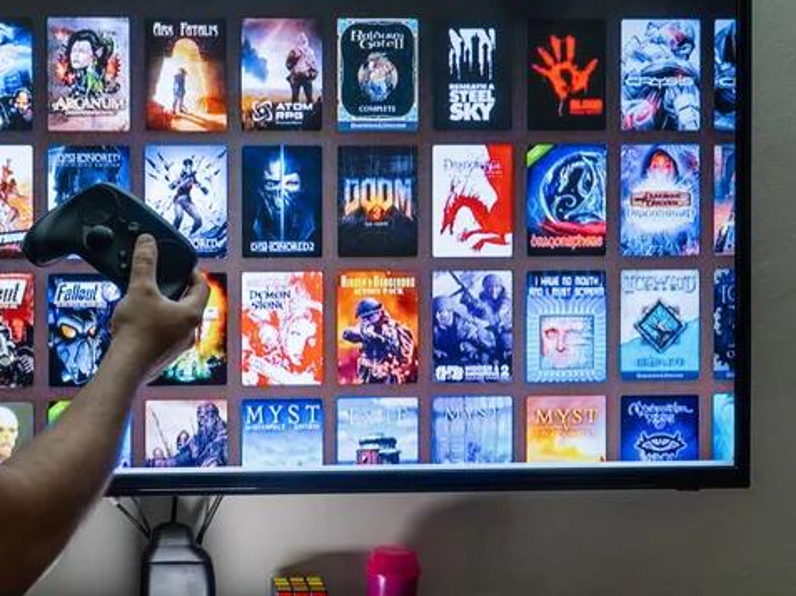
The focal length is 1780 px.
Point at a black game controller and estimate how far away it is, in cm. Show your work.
Position in the image: (110, 237)
Edges: (35, 222), (197, 257)
Apparent size = √((197 - 35)² + (257 - 222)²) = 166 px
Physical size ≈ 15.1 cm
Depth = focal length · physical size / apparent size = 1780 · 15.1 / 166 = 161.9 cm
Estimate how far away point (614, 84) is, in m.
1.85
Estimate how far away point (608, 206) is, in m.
1.86
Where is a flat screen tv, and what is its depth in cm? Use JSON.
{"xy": [321, 212], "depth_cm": 184.1}
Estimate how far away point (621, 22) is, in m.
1.86
